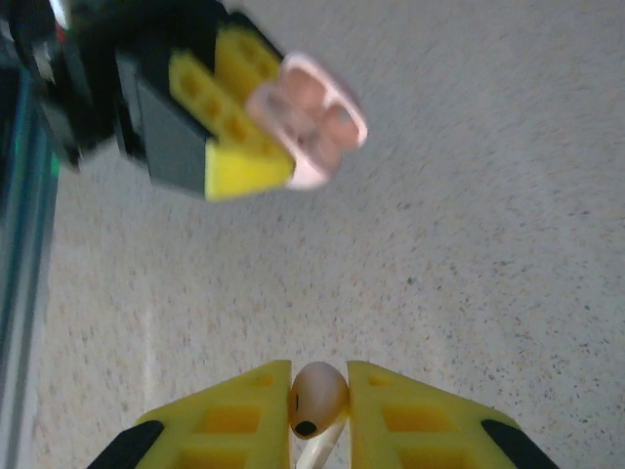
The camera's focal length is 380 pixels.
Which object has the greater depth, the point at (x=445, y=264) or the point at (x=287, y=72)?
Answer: the point at (x=445, y=264)
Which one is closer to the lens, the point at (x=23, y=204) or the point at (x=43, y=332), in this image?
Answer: the point at (x=43, y=332)
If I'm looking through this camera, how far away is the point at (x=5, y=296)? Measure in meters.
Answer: about 0.305 m
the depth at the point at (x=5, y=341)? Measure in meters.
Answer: about 0.288 m
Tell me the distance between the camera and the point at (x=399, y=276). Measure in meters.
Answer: about 0.290 m
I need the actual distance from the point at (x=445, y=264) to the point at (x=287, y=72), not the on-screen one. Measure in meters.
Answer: about 0.195 m
